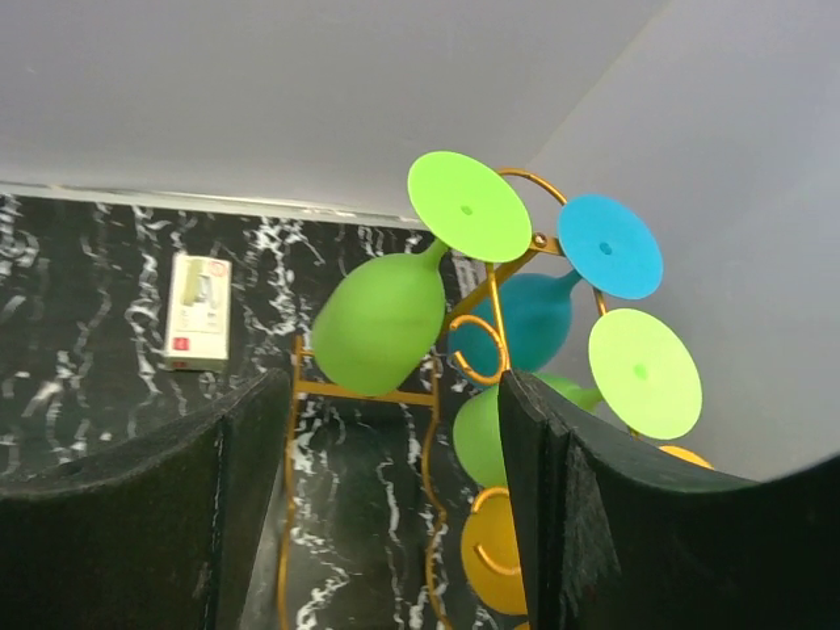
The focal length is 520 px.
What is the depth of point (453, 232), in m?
0.258
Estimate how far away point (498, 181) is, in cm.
29.4
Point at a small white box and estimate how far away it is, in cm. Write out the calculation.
Location: (200, 289)
Opposite edges: (194, 368), (203, 257)
Apparent span = √((203 - 194)² + (368 - 257)²) = 111 px
Physical span ≈ 11.5 cm
Depth = focal length · physical span / apparent span = 520 · 11.5 / 111 = 53.9 cm
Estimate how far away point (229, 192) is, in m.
0.611
